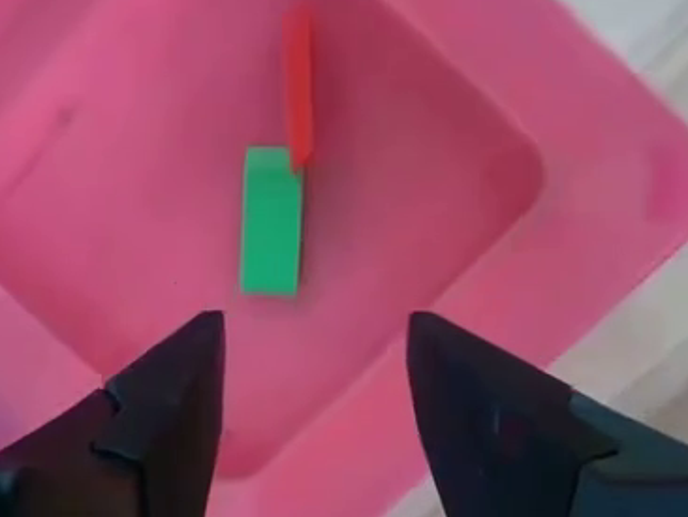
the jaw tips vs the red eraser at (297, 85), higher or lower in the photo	Lower.
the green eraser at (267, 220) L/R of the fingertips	Left.
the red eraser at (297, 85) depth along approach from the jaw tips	9.3 cm.
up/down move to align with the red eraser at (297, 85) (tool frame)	3.5 cm up.
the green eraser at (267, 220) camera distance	20.9 cm.
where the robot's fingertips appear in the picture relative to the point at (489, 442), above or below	Above.
